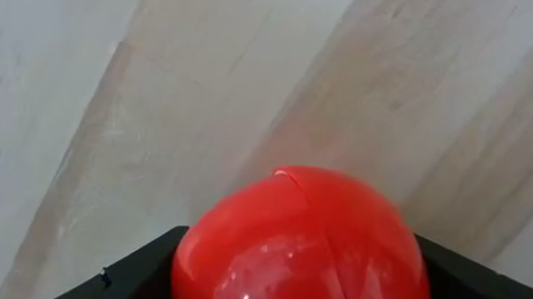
Query: how far from the red ball @ <302, 271> are the gripper tips right now
Result: 42 mm
